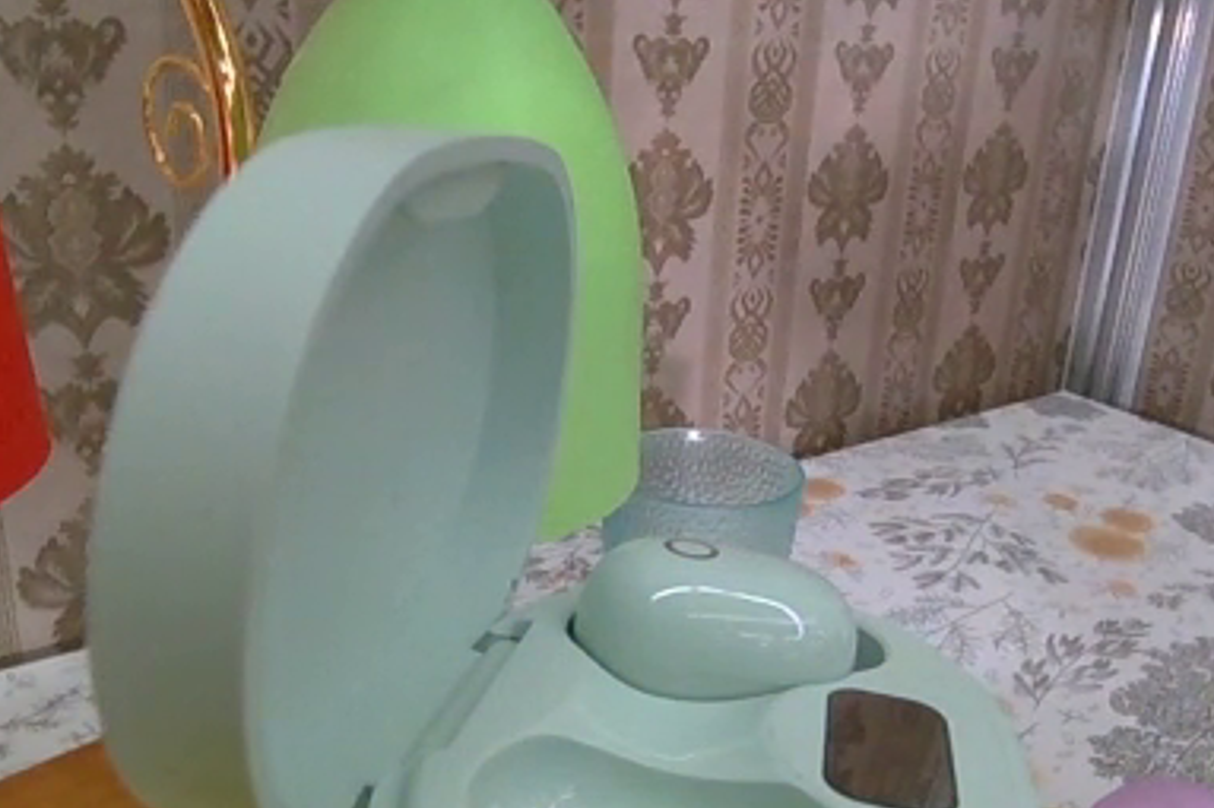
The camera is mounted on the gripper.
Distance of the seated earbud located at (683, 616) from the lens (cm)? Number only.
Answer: 8.6
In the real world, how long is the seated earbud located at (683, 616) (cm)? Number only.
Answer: 2.0
